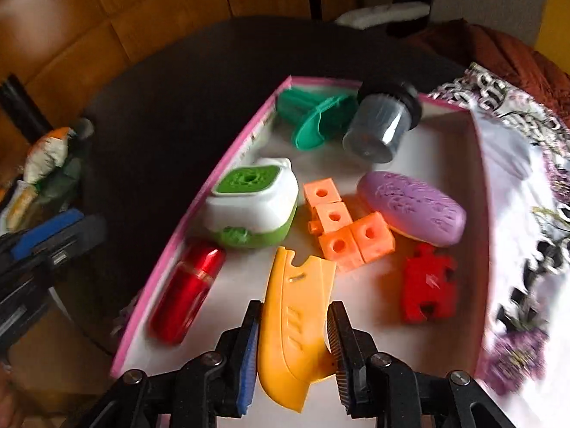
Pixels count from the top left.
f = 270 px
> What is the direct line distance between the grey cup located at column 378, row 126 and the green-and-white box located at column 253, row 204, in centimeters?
11cm
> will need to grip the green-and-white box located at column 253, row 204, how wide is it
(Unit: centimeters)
5cm
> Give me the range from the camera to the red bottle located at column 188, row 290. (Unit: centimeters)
15cm
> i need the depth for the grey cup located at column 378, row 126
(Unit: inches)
7in
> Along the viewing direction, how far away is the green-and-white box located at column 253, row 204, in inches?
5in
